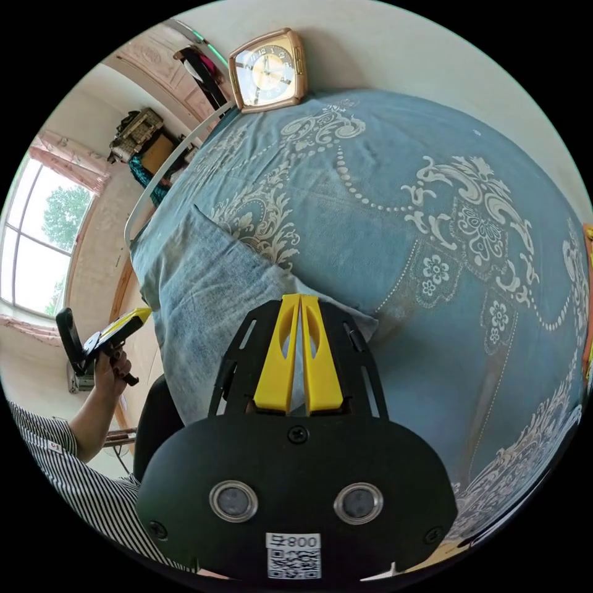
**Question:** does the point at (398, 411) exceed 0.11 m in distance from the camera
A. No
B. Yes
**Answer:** B

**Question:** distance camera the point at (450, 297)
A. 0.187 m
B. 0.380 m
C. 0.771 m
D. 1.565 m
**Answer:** A

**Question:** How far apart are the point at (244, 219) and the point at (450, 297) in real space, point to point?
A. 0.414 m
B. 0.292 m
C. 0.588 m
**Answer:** A

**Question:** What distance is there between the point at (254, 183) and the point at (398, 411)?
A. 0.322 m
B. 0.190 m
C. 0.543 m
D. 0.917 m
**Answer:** C

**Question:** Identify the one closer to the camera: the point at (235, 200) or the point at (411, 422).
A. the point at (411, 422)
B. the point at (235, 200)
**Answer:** A

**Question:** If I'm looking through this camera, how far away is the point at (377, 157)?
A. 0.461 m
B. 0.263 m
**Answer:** B

